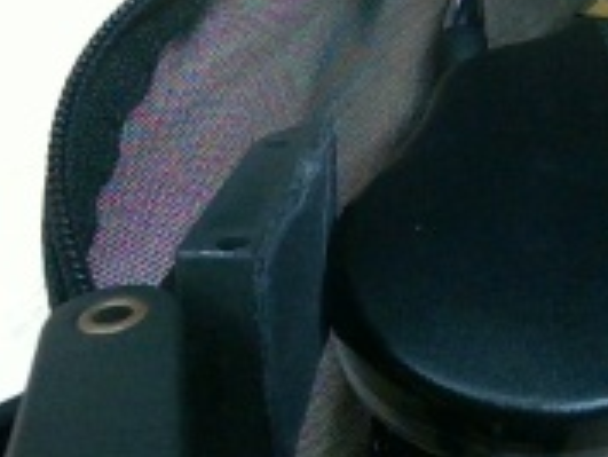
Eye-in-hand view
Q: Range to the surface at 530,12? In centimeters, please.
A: 16.2 centimeters from the camera.
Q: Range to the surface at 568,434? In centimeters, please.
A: 7.9 centimeters from the camera.
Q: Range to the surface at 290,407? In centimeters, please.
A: 8.4 centimeters from the camera.
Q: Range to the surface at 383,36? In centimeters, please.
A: 16.8 centimeters from the camera.
